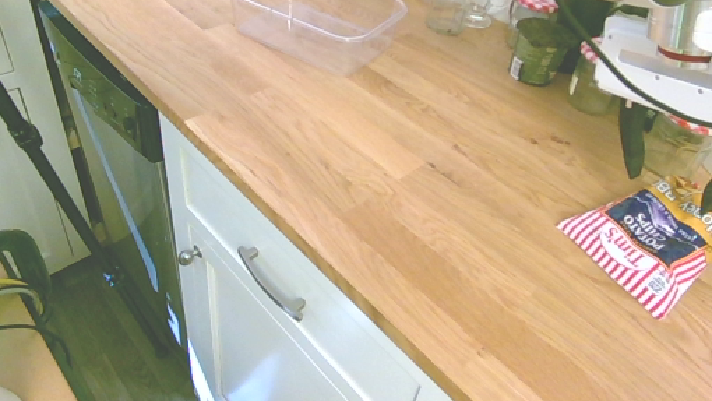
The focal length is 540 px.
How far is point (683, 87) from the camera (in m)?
0.515
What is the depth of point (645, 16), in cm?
54.5
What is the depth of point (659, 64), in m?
0.535
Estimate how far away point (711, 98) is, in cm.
49.3
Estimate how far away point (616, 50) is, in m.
0.574
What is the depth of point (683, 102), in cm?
51.9
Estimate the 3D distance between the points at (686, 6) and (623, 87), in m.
0.128
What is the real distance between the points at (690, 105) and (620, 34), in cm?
9.9
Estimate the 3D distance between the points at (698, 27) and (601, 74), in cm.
14.1
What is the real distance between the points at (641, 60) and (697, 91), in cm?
6.4
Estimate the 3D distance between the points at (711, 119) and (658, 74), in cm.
6.4
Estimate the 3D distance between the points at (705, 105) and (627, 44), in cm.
9.7
